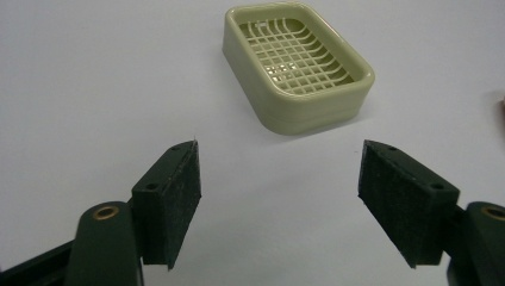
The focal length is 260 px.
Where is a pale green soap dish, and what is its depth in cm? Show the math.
Position in the image: (298, 66)
Endpoints: (243, 89), (340, 37)
Span in pixels = √((340 − 243)² + (89 − 37)²) = 110 px
Actual span ≈ 9.2 cm
Depth = focal length × actual span ÷ span in pixels = 260 × 9.2 ÷ 110 = 21.7 cm
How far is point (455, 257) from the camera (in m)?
0.065
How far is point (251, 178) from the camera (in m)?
0.164
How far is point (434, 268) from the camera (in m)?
0.132
